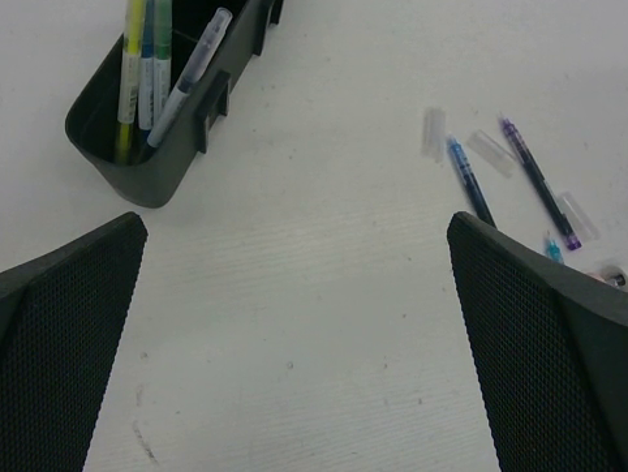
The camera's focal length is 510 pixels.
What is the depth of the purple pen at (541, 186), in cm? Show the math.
Actual size ≈ 11.7 cm
Endpoints: (503, 118), (575, 247)
Apparent size = sqrt((575 - 503)^2 + (247 - 118)^2) = 148 px
Distance from the camera = focal length * actual size / apparent size = 510 * 11.7 / 148 = 40.3 cm
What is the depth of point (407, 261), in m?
0.370
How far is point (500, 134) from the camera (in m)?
0.419
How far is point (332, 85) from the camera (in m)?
0.405
